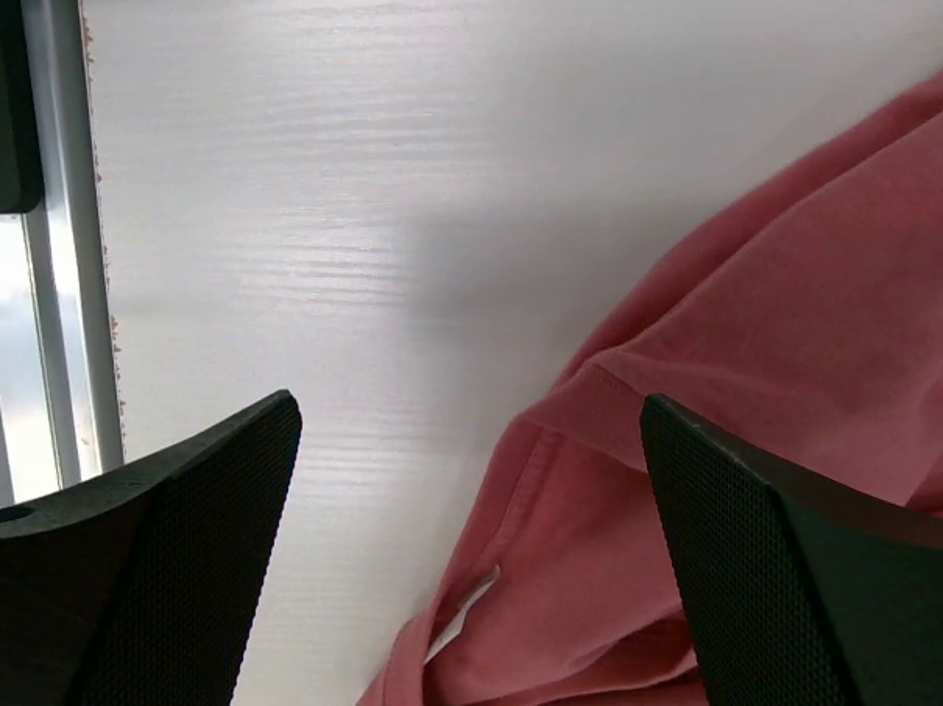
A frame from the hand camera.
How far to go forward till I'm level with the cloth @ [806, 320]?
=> 30 mm
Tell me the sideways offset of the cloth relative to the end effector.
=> right: 95 mm
